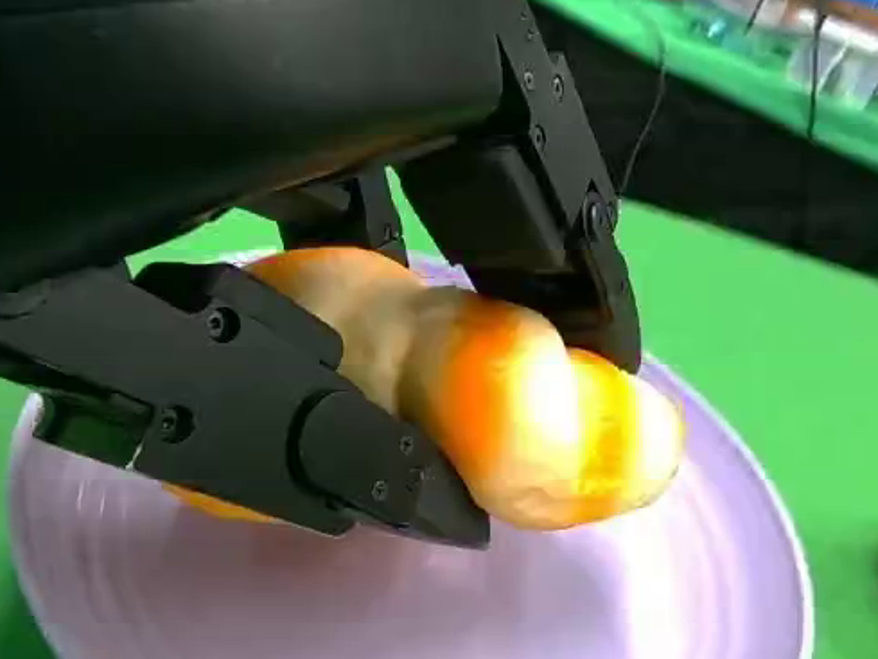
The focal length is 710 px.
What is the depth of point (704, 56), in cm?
75.4
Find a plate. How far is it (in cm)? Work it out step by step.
Pixel: (650, 631)
Edges: (13, 547), (801, 547)
Apparent size = 801 - 13 = 788 px
Actual size ~ 18.1 cm
Depth = focal length * actual size / apparent size = 710 * 18.1 / 788 = 16.3 cm
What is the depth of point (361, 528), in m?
0.18
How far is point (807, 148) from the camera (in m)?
0.79
